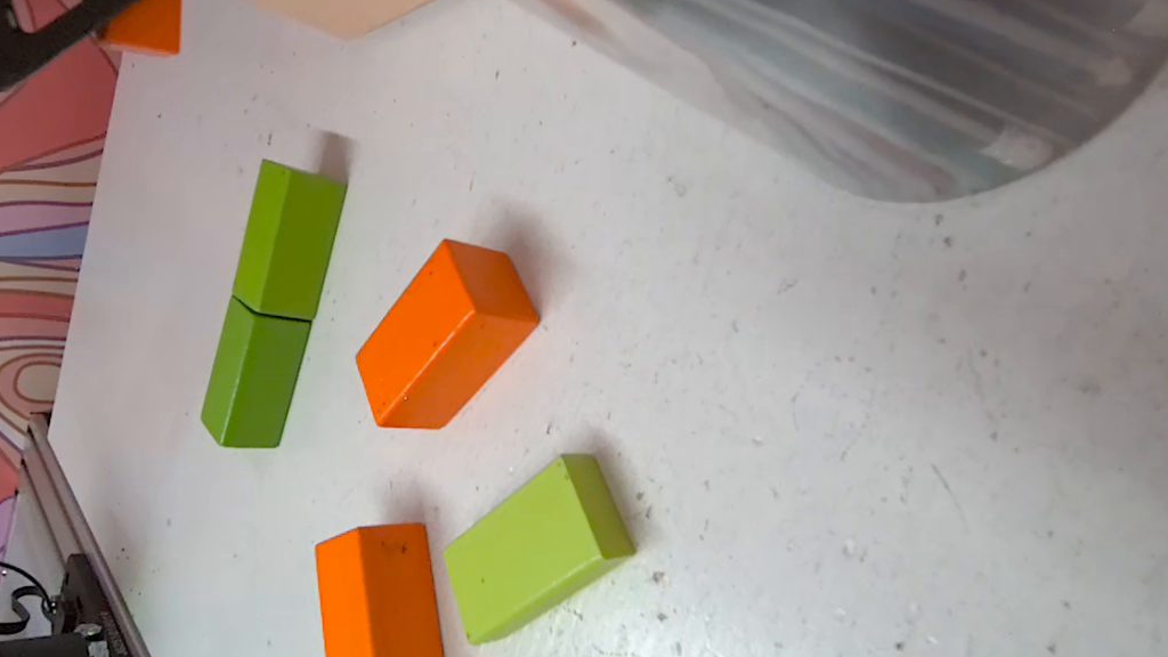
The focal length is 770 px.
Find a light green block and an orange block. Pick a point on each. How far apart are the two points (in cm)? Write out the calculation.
Light green block: at (546, 541), depth ≈ 22.0 cm
Orange block: at (462, 317), depth ≈ 23.6 cm
Offset in the image plane ≈ 6.5 cm
Depth offset = 23.6 - 22.0 = 1.6 cm
Total distance = sqrt(offset in the image plane^2 + depth offset^2) = sqrt(6.5^2 + 1.6^2) = 6.7 cm
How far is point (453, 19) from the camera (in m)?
0.303
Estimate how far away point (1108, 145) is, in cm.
14.6
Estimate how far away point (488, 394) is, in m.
0.266
